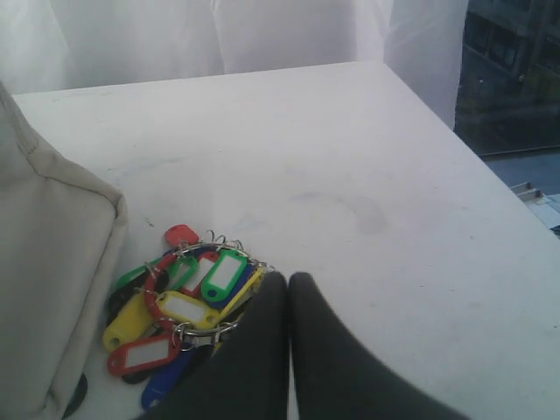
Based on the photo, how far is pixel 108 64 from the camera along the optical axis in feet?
2.511

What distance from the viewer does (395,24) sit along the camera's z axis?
29.26 inches

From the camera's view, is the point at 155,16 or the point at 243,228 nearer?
the point at 243,228

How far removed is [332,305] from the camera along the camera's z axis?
32.4 centimetres

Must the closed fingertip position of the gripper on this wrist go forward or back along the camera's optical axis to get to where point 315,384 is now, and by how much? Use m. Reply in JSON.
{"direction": "back", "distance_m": 0.051}

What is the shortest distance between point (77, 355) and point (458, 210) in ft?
1.115

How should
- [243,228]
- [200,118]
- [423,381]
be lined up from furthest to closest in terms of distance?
1. [200,118]
2. [243,228]
3. [423,381]

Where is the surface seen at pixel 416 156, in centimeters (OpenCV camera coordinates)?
(15.7, -4.0, 49.6)

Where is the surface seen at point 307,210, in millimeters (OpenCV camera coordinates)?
(28, 19, 422)

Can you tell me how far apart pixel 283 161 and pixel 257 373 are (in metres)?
0.432

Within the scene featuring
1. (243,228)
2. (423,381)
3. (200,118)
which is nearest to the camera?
(423,381)

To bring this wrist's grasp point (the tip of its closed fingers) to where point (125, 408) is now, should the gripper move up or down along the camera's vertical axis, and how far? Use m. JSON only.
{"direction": "down", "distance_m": 0.099}

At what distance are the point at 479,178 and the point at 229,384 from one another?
0.447 metres

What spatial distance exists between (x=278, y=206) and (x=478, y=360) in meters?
0.217

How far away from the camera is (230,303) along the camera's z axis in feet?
1.045

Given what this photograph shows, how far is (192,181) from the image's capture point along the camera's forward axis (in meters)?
0.473

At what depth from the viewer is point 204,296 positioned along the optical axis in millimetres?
324

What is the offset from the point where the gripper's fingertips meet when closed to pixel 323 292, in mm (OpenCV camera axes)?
(33, 45, 215)

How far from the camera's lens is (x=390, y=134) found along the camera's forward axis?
1.785 feet

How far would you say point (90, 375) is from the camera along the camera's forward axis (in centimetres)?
28.6

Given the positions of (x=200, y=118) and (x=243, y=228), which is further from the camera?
(x=200, y=118)

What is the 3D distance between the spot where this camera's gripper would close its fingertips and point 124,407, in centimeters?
20.1

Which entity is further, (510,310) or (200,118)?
(200,118)

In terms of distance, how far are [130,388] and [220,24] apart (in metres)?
0.621

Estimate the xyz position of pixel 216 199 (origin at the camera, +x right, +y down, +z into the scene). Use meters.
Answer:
(-0.065, 0.009, 0.443)

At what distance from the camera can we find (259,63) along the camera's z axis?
2.584ft

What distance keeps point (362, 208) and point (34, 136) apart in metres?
0.290
